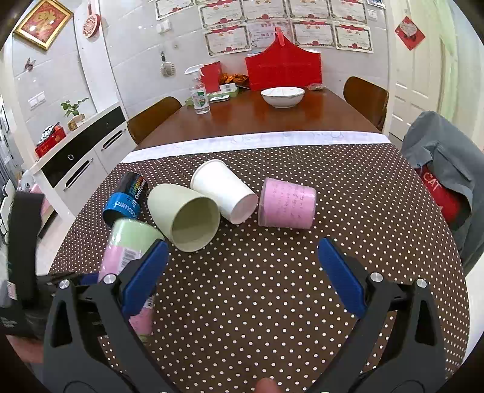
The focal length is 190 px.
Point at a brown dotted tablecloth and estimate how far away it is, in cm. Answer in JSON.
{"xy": [272, 287], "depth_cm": 19.7}
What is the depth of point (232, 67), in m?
1.038
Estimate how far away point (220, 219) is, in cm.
29.0
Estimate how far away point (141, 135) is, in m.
0.762
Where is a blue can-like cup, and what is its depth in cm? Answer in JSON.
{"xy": [124, 199], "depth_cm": 28.1}
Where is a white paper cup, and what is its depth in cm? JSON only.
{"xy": [224, 193], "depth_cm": 25.4}
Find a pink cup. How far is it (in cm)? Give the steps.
Pixel: (287, 202)
Opposite edges: (259, 201), (315, 207)
Span in the image = √((315 − 259)² + (207 − 201)²) = 56 px
Actual span ≈ 7.1 cm
Distance = focal length × actual span / span in the image = 190 × 7.1 / 56 = 24.1 cm
